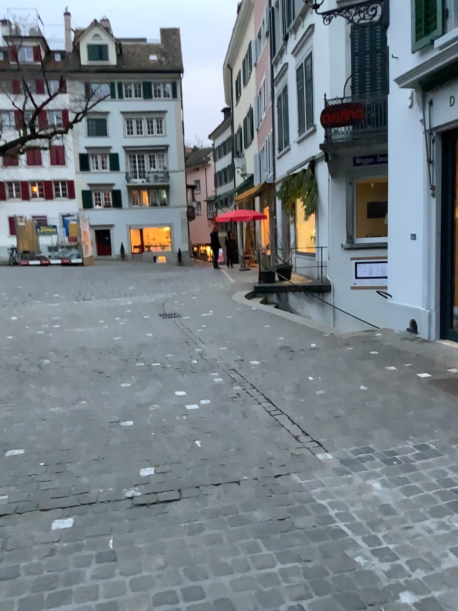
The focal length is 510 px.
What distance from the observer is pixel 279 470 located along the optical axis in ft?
9.59

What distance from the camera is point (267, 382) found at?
184 inches

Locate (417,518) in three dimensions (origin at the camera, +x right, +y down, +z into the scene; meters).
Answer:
(0.89, 1.02, 2.37)

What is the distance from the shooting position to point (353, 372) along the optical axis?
4816mm

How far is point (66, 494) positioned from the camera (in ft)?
8.73

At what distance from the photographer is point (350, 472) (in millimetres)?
2861

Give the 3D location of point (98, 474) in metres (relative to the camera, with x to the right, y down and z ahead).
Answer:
(-0.74, 1.00, 2.88)

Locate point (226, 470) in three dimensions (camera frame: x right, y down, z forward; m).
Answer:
(-0.01, 0.99, 2.93)

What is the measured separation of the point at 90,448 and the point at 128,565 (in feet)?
4.23

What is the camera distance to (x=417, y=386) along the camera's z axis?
4266 millimetres

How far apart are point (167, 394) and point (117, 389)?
1.59 ft

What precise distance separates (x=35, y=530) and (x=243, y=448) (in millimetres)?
1344

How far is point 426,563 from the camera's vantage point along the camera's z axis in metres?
2.05

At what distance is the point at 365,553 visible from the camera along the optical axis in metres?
2.12

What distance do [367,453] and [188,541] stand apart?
1357mm

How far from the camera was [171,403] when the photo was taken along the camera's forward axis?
13.6ft

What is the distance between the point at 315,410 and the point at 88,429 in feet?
5.55
